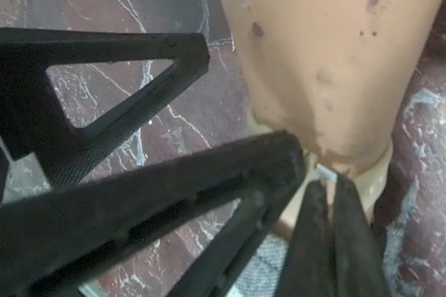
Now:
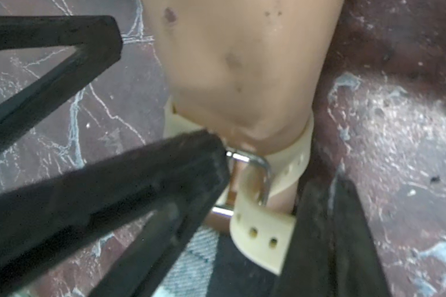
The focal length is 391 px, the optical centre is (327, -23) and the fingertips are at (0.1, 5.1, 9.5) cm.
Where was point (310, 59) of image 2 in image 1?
[401, 79]
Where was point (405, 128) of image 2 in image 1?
out of view
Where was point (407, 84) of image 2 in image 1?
out of view
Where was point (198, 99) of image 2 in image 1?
[283, 112]
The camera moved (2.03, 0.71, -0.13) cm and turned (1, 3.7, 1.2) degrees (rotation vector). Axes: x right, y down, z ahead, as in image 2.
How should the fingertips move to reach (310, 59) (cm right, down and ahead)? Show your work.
Match in image 1: (401, 79)
Lens distortion: small
With the camera's turn undone = (401, 79) rotated by (-1, -3.7, -1.2) degrees = (378, 84)
Disparity in x = 378 − 310 = 68 px
Pixels from centre = 378 − 327 = 51 px
Depth = (focal length × move right − pixels from centre × move ahead) / disparity = (391 × 2.03 − 51 × (-0.13)) / 68 = (793.73 − (-6.63)) / 68 = 800.36 / 68 = 11.8 cm
Right of the camera ≈ -0.5 cm
Down from the camera ≈ 2.3 cm
From the fingertips = (right, down, depth) − fingertips = (-0.5, 2.3, 11.8) − (0.1, 5.1, 9.5) = (-0.6, -2.8, 2.3) cm
Is that point where the fingertips would close? no
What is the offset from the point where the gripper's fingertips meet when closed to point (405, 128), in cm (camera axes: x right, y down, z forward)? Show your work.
Match in image 1: out of view, so can't triangulate
Estimated depth ≈ 13.8 cm
Right of the camera ≈ 2.8 cm
Down from the camera ≈ 5.0 cm
From the fingertips = (right, down, depth) − fingertips = (2.8, 5.0, 13.8) − (0.1, 5.1, 9.5) = (2.7, -0.1, 4.3) cm
Is that point where the fingertips would close? no
